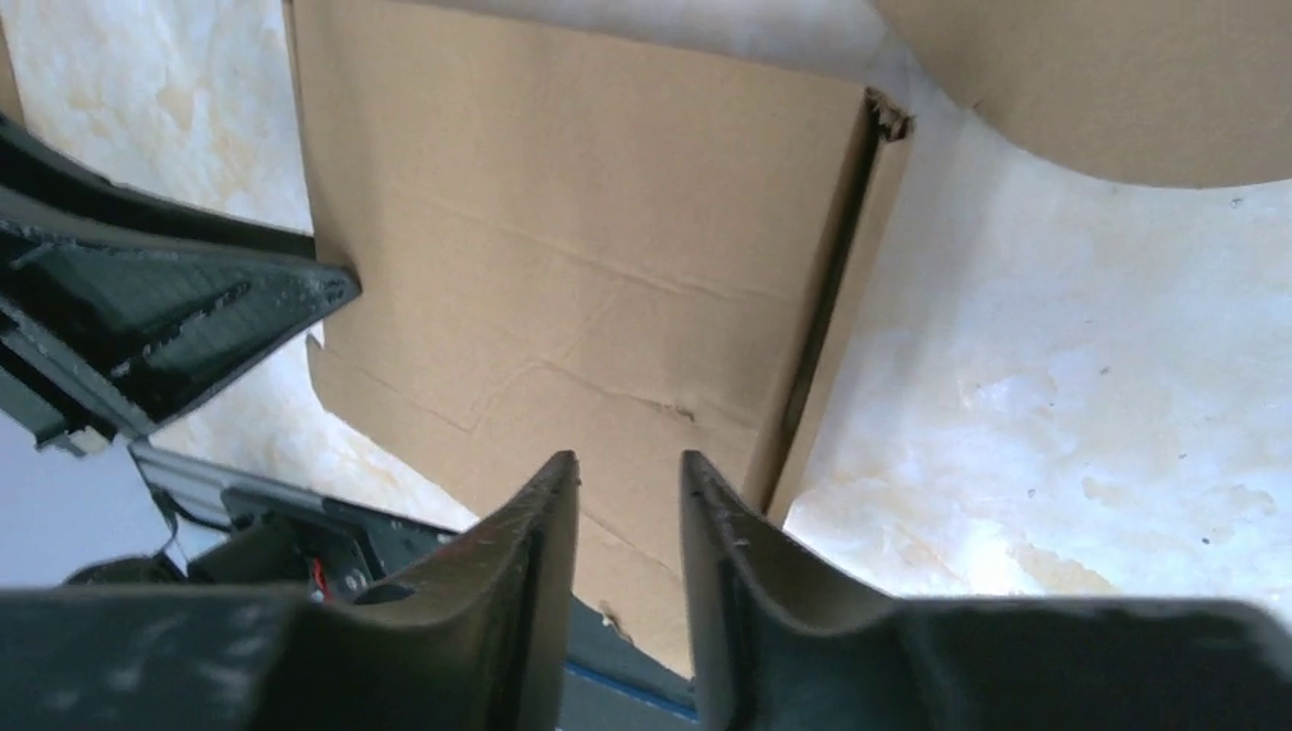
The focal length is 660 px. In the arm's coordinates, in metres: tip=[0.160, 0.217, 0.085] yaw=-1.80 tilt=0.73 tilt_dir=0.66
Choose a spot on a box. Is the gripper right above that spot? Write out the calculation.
Box: pixel (599, 201)
Spot straight below the gripper: (707, 400)
Error right in the image: about -0.036 m
Error up in the image: about 0.048 m
Image right, in the arm's axes = (cos(yaw), sin(yaw)) = (cos(-1.80), sin(-1.80)) = (-0.227, -0.974)
Image up, in the arm's axes = (-sin(yaw), cos(yaw)) = (0.974, -0.227)
Move = error right * image right + error up * image up = -0.036 * (-0.227, -0.974) + 0.048 * (0.974, -0.227) = (0.055, 0.024) m
Goal = tip + move = (0.160, 0.217) + (0.055, 0.024) = (0.215, 0.241) m
Length of the move = sqrt(0.055^2 + 0.024^2) = 0.060 m
Lined up (within 0.02 m)? 0.060 >= 0.02, so no
